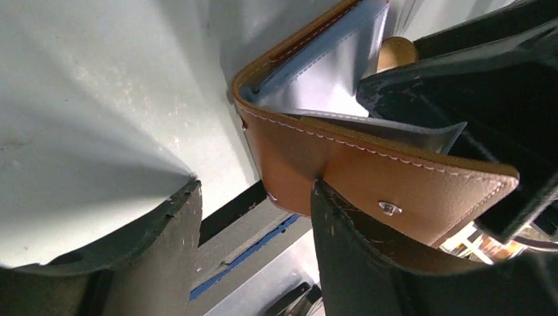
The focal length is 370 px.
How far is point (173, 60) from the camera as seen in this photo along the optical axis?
95 millimetres

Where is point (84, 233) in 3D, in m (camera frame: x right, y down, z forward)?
(-0.066, 0.026, 0.121)

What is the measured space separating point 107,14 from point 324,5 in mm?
74

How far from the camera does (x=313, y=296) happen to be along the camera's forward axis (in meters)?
0.638

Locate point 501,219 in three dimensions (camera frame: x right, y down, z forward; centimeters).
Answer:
(7.3, 2.0, 12.6)

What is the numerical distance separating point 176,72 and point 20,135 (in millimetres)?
41

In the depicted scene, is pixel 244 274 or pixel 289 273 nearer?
pixel 244 274

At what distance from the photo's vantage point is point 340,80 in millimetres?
145

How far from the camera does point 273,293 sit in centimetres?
43.4

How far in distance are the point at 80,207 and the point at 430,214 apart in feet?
0.366

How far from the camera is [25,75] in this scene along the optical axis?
0.232ft

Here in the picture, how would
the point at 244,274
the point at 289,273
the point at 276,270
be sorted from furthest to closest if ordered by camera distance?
the point at 289,273 → the point at 276,270 → the point at 244,274

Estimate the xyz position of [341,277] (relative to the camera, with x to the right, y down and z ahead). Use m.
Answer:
(0.016, 0.031, 0.097)

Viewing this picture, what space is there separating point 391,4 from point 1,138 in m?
0.147

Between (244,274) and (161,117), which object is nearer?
(161,117)

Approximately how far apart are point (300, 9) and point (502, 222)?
3.80 inches

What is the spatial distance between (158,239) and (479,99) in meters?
0.106

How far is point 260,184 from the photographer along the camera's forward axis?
0.643ft

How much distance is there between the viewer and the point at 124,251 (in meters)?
0.076

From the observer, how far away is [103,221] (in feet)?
0.406

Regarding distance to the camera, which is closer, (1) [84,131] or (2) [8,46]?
(2) [8,46]

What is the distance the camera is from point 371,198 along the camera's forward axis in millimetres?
131

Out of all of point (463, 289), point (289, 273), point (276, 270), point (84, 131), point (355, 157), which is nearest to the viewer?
point (463, 289)
